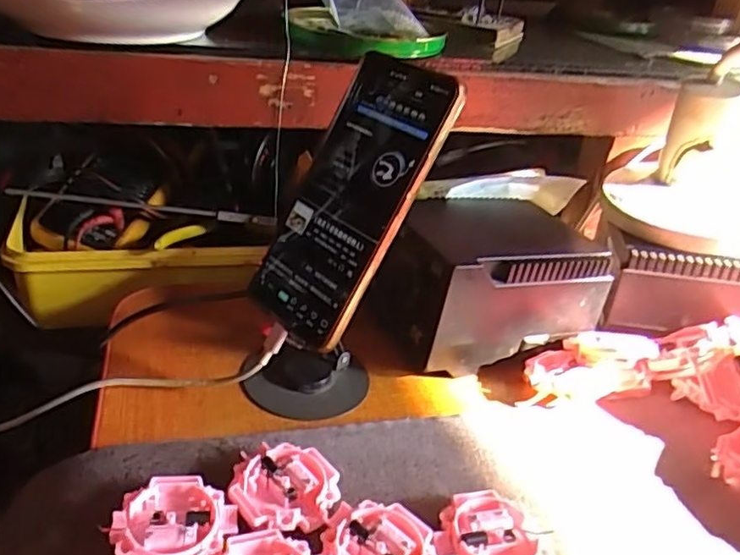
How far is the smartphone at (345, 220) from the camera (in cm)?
36.7
